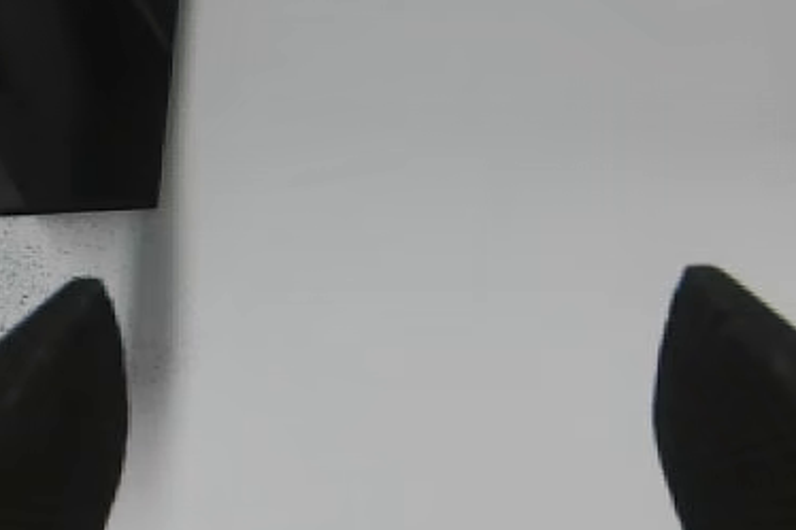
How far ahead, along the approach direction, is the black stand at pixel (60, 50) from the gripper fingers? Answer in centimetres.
Still 26.5 centimetres.
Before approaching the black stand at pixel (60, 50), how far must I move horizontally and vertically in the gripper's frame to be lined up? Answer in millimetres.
Move the gripper 118 millimetres to the left and 55 millimetres down.
